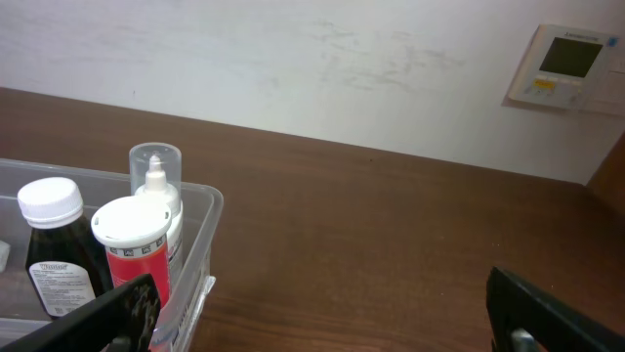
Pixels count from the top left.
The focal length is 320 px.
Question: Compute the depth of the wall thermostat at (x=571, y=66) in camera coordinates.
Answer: ~20.3 inches.

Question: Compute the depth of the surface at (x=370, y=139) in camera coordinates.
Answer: ~24.3 inches.

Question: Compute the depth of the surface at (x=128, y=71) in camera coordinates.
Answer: ~22.7 inches.

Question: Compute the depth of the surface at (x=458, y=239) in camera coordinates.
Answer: ~16.3 inches.

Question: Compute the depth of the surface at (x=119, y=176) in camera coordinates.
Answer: ~9.6 inches.

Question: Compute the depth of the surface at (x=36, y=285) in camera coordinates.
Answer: ~8.4 inches.

